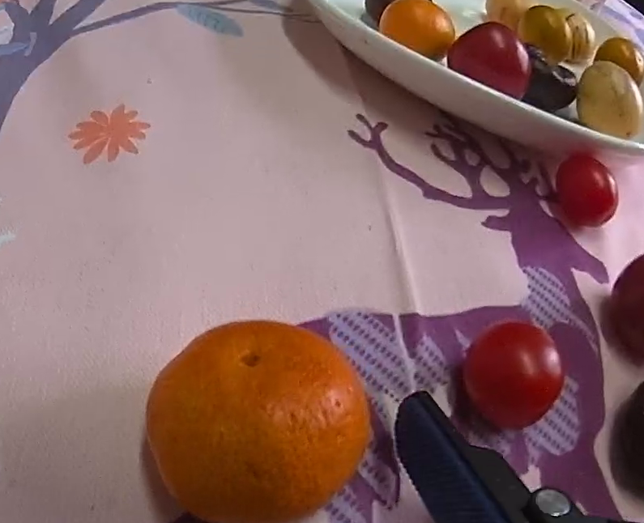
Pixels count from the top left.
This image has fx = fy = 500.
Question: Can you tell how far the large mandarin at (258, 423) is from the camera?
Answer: 8.5 cm

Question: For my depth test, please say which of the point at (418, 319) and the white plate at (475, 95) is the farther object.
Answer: The white plate at (475, 95)

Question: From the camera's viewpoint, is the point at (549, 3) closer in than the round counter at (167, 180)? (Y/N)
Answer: N

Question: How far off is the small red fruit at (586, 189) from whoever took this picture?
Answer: 18.6 cm

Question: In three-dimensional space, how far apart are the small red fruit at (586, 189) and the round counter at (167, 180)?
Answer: 16.7 cm

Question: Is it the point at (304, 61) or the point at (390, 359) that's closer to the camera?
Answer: The point at (390, 359)

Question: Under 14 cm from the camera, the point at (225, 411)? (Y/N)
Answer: Y

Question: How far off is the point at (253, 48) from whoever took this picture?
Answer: 23.7 cm

